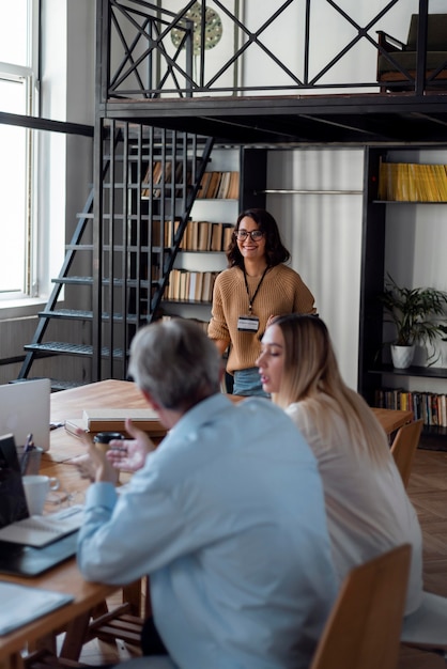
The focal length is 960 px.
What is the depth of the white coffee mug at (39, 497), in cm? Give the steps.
Opposite edges: (39, 475), (39, 515)
True span ≈ 10.4 cm
Apparent span = 515 - 475 = 40 px
Distance from the camera = focal length × true span / apparent span = 960 × 10.4 / 40 = 249.6 cm
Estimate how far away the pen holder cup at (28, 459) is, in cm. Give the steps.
Opposite edges: (33, 446), (33, 475)
True span ≈ 7.8 cm
Apparent span = 475 - 446 = 29 px
Distance from the camera = focal length × true span / apparent span = 960 × 7.8 / 29 = 258.2 cm
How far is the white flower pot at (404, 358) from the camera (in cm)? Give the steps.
Opposite edges: (402, 345), (402, 370)
True span ≈ 18.9 cm
Apparent span = 370 - 345 = 25 px
Distance from the camera = focal length × true span / apparent span = 960 × 18.9 / 25 = 725.8 cm
